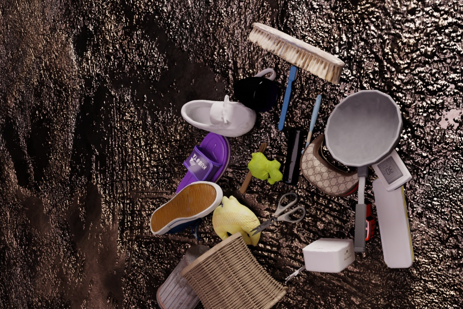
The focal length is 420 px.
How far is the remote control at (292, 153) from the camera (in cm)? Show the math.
Edge pixels: (297, 128), (289, 184)
True span across the view ≈ 14.4 cm
Apparent span = √((297 − 289)² + (184 − 128)²) = 57 px
Distance from the camera = focal length × true span / apparent span = 420 × 14.4 / 57 = 106.1 cm
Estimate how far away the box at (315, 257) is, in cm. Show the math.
Edge pixels: (285, 281), (352, 240)
True span across the view ≈ 19.2 cm
Apparent span = √((352 − 285)² + (281 − 240)²) = 79 px
Distance from the camera = focal length × true span / apparent span = 420 × 19.2 / 79 = 102.1 cm
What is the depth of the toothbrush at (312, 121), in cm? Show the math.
Edge pixels: (320, 94), (306, 146)
True span across the view ≈ 13.2 cm
Apparent span = √((320 − 306)² + (146 − 94)²) = 54 px
Distance from the camera = focal length × true span / apparent span = 420 × 13.2 / 54 = 102.7 cm
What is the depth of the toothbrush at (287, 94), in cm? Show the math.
Edge pixels: (294, 66), (280, 130)
True span across the view ≈ 17.0 cm
Apparent span = √((294 − 280)² + (130 − 66)²) = 66 px
Distance from the camera = focal length × true span / apparent span = 420 × 17.0 / 66 = 108.2 cm
